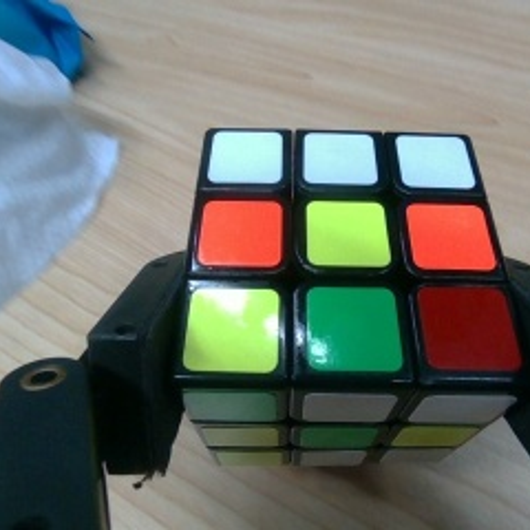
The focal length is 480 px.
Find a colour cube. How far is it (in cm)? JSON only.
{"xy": [350, 363], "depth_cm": 7.3}
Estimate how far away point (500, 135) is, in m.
0.218
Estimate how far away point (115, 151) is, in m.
0.235
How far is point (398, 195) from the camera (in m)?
0.089
